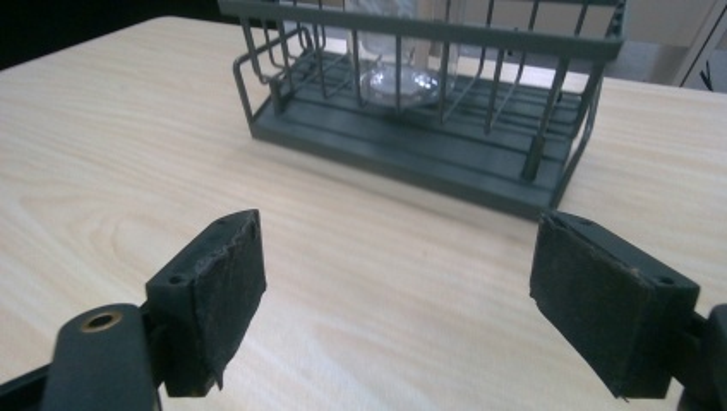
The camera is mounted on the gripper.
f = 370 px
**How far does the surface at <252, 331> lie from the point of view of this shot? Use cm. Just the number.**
18.0

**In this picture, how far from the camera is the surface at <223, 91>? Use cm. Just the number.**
37.5

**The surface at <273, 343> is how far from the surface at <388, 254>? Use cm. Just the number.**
7.7

